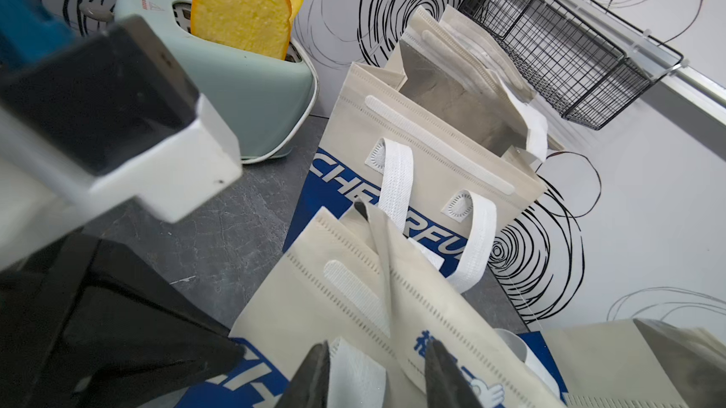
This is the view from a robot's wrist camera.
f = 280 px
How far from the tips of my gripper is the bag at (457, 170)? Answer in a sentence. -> It's 18 cm.
